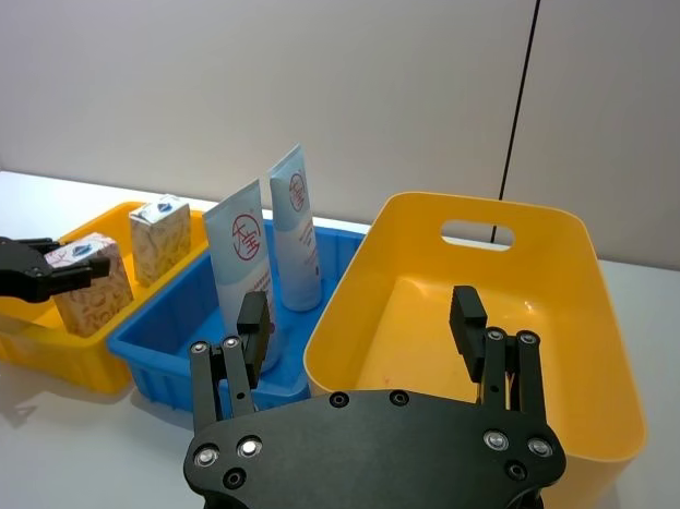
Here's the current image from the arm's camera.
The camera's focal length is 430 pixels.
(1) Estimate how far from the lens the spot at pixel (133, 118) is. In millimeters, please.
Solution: 712 millimeters
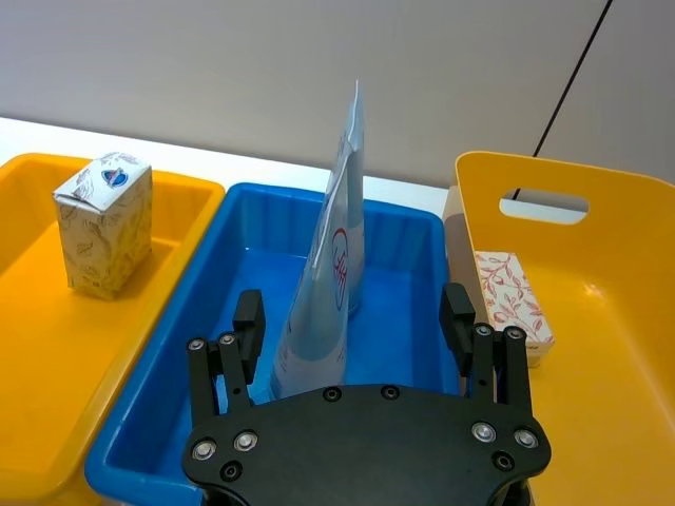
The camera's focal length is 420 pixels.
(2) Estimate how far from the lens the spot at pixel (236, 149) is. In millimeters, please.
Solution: 516 millimeters
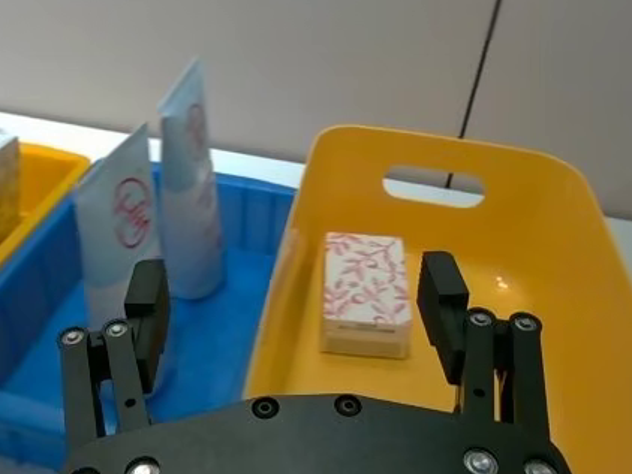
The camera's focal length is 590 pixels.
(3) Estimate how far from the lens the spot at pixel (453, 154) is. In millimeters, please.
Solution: 472 millimeters
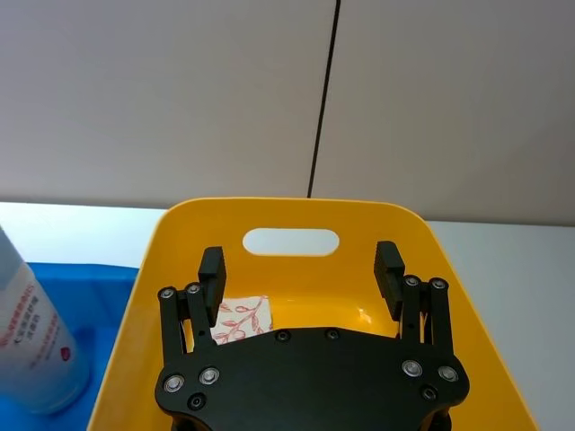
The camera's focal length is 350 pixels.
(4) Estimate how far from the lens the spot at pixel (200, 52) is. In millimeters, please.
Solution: 326 millimeters
